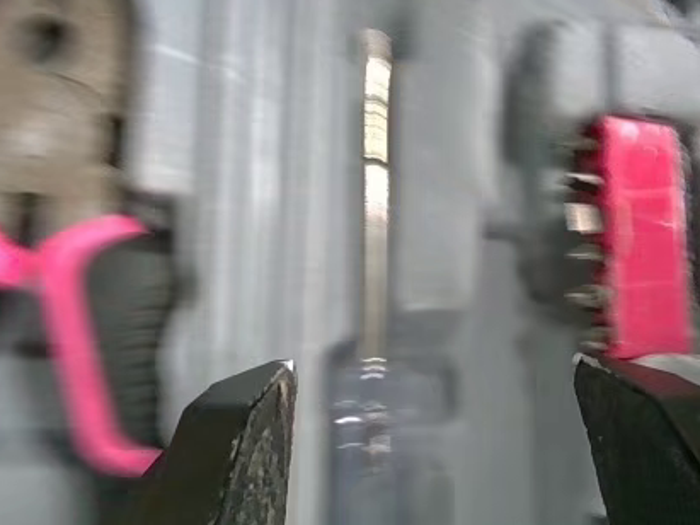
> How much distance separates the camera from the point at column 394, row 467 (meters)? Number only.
0.117
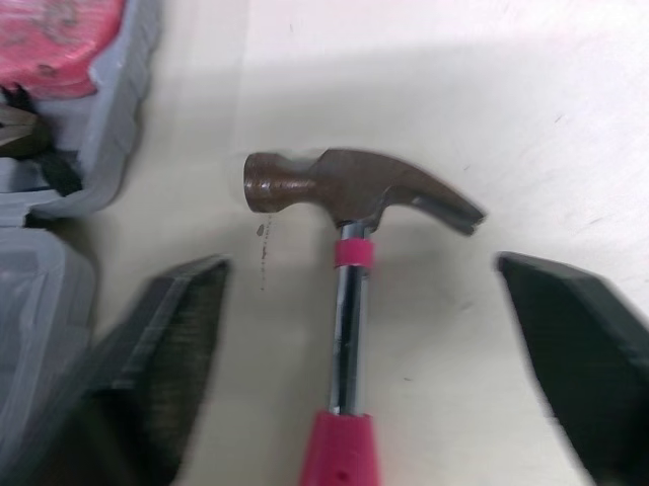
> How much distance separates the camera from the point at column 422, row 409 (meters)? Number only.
0.108
